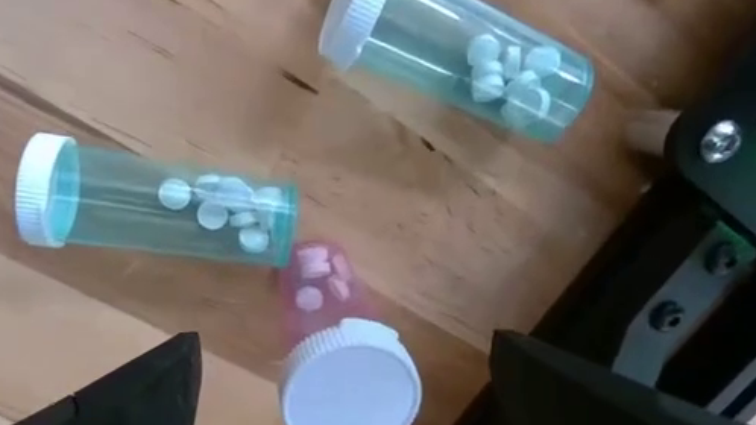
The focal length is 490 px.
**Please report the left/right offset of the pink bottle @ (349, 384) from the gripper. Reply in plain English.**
It's 0.3cm to the left.

